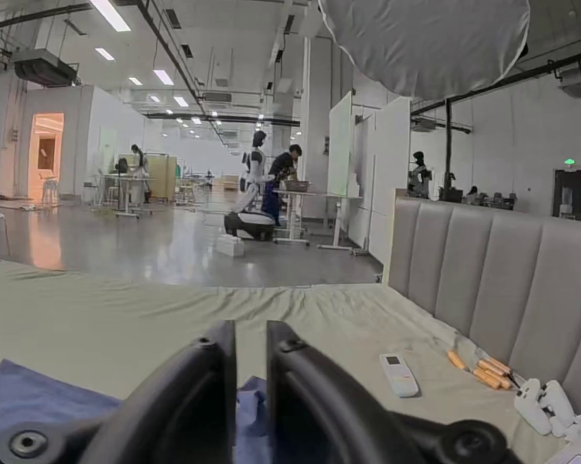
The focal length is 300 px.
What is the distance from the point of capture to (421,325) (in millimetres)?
801

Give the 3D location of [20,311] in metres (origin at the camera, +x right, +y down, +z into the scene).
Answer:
(-0.709, 0.244, 0.563)

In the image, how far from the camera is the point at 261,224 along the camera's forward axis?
13.299 ft

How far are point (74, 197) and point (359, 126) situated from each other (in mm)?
6288

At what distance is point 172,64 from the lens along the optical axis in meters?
6.431

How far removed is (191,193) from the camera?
21.815 ft

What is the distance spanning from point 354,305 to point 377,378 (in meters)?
0.395

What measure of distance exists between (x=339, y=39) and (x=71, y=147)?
7.071 meters

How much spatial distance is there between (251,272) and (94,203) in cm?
516.1

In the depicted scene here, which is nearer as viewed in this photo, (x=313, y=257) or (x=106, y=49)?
(x=313, y=257)

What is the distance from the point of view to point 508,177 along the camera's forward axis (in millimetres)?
7095

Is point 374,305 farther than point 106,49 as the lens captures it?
No

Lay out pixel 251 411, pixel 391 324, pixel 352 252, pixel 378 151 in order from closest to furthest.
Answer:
pixel 251 411, pixel 391 324, pixel 378 151, pixel 352 252

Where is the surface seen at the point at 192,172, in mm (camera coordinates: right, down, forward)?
(-2437, -1453, 7026)

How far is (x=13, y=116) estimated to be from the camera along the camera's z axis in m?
4.764

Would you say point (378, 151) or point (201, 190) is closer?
point (378, 151)

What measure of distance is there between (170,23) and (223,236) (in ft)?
20.150

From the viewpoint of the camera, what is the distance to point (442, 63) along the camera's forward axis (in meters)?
0.953

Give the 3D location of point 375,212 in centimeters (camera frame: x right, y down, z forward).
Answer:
(100.0, -21.5, 341.9)

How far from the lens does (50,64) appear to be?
4.326 meters

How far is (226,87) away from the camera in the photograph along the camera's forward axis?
731.5cm

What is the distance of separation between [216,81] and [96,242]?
5952 millimetres

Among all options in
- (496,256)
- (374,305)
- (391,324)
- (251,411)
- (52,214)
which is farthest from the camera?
(52,214)
